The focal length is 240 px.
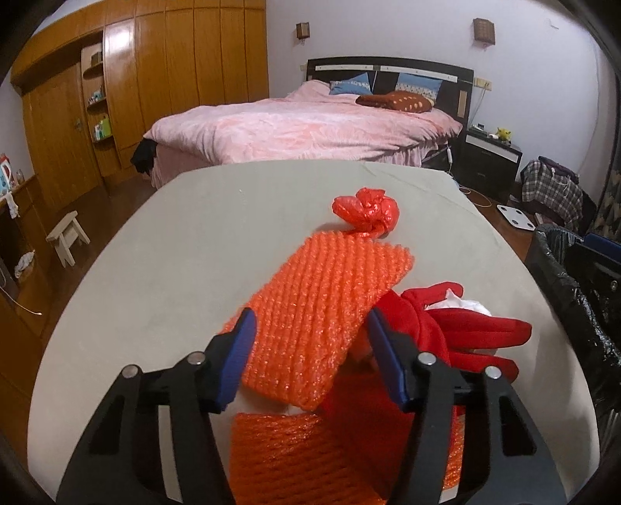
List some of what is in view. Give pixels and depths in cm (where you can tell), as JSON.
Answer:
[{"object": "small knotted red bag", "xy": [367, 210], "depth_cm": 23.0}, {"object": "orange foam net", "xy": [311, 311]}, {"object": "red glove", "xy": [474, 330], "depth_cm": 10.9}, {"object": "white wad", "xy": [466, 305], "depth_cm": 12.8}, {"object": "table", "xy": [155, 241], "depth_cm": 25.7}, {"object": "pink bed", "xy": [295, 132], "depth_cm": 62.9}]

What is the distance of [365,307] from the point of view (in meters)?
0.13

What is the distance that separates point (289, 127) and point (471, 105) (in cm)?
193.1

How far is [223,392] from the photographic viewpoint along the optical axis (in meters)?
0.06

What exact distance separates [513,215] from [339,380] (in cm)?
190.2

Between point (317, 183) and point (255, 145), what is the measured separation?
0.30 metres

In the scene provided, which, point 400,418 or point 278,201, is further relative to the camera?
point 278,201

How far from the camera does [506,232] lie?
1.13m

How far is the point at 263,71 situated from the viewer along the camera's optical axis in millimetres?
2747

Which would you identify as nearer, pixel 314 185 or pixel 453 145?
pixel 314 185

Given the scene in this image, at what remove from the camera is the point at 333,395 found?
0.11 m

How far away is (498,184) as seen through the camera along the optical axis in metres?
1.39

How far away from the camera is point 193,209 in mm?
313

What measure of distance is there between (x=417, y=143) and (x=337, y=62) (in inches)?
77.02

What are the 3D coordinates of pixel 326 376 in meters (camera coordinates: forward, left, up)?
(0.106, -0.007, -0.059)

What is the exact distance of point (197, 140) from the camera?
25.83 inches

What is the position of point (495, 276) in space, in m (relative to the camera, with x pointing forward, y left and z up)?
(0.199, -0.194, -0.023)
